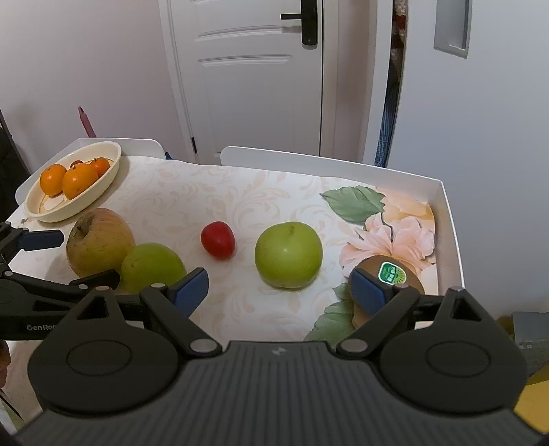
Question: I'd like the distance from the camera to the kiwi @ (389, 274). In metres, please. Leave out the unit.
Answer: 0.163

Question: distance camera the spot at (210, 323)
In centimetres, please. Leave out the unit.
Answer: 17.9

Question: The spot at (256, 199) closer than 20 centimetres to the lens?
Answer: No

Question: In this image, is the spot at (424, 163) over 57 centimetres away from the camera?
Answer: No

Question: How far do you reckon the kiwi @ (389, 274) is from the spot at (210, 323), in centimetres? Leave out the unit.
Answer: 13.8

